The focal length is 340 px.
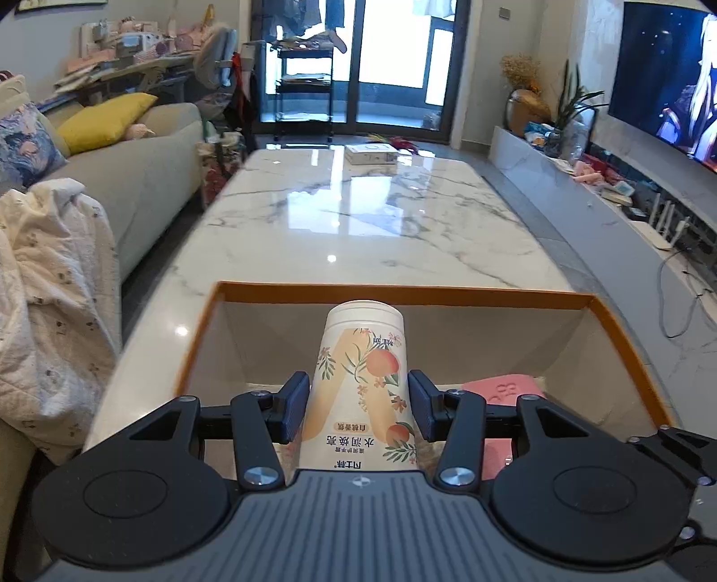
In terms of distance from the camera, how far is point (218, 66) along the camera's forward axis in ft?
4.473

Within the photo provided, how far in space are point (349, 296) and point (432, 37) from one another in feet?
9.692

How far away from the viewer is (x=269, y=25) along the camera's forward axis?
78.24 inches

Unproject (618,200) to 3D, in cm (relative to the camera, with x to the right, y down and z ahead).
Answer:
(116.9, -44.6, 113.0)

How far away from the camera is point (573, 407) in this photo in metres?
0.246

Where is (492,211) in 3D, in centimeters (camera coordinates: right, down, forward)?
(26.2, -17.4, 61.1)

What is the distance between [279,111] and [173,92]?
1.037 meters

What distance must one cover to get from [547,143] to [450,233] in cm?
164.7

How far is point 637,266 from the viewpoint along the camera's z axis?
0.956 meters

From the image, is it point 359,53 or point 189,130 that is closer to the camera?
point 189,130

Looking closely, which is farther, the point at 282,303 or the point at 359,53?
the point at 359,53

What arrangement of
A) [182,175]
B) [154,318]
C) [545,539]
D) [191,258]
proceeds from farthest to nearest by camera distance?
[182,175], [191,258], [154,318], [545,539]

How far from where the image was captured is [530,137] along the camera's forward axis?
177.6cm

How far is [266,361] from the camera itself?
258 mm

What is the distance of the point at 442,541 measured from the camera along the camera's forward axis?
1.72 inches

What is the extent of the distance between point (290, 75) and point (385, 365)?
275.0cm

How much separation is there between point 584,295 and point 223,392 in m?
0.289

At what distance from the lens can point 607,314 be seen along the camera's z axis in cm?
21.6

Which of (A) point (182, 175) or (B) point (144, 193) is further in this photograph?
(A) point (182, 175)

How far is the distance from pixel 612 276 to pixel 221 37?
224.2 cm

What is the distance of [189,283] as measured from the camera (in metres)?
0.385

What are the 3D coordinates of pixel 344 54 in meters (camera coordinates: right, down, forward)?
(-0.121, -1.939, 2.134)

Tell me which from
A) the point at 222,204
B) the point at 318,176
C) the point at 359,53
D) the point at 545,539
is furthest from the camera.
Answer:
the point at 359,53
